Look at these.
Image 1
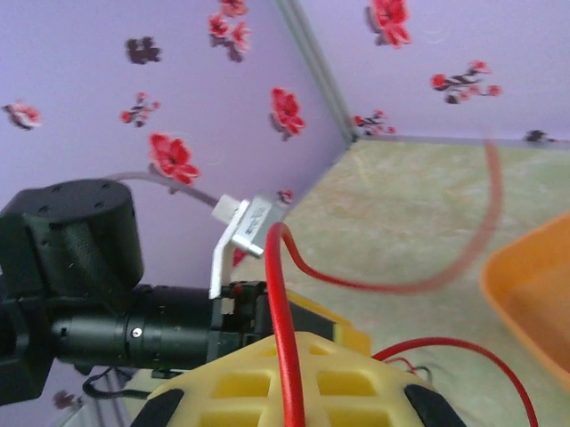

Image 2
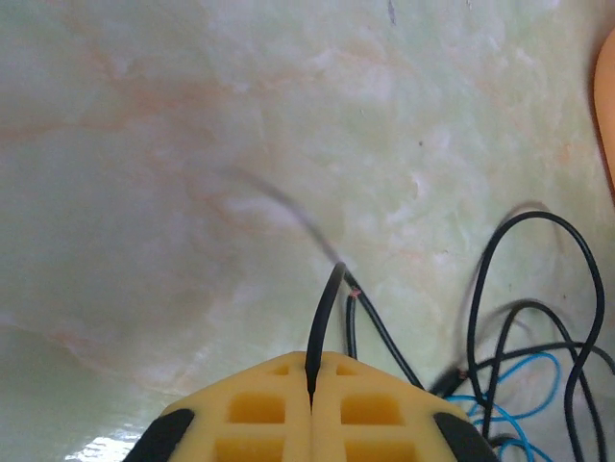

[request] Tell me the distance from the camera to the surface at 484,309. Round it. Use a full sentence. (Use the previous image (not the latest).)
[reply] The estimated depth of the surface at 484,309 from the camera is 39 cm.
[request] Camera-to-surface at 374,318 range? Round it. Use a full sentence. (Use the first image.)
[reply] Looking through the camera, the surface at 374,318 is about 45 cm away.
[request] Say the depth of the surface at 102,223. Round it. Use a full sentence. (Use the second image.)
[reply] Looking through the camera, the surface at 102,223 is about 10 cm away.
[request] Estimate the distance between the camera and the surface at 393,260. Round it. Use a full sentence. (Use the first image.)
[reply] Along the camera's viewing axis, the surface at 393,260 is 51 cm out.
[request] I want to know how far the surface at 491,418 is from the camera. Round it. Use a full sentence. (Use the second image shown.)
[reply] Along the camera's viewing axis, the surface at 491,418 is 18 cm out.
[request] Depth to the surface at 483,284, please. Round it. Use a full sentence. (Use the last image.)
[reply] The distance from the camera to the surface at 483,284 is 17 cm.
